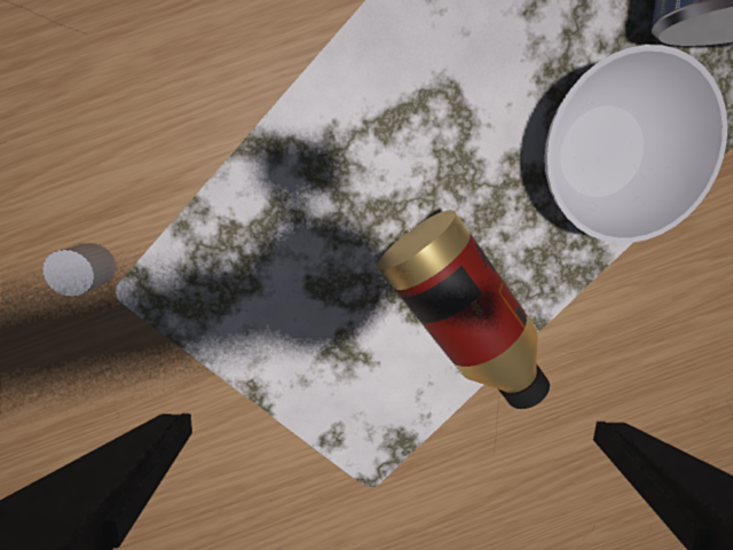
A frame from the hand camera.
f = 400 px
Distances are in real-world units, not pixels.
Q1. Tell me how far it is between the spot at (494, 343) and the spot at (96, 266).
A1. approx. 0.229 meters

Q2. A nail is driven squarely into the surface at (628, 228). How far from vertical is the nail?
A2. approx. 65 deg

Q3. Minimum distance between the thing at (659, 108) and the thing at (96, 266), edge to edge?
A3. approx. 0.261 meters

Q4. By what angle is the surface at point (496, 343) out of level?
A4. approx. 0 deg

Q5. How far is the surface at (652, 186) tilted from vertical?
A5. approx. 44 deg

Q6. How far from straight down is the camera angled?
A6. approx. 14 deg

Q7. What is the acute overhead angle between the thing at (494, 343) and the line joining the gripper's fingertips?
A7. approx. 51 deg

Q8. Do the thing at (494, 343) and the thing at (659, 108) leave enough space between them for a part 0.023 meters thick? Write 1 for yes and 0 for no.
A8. 1

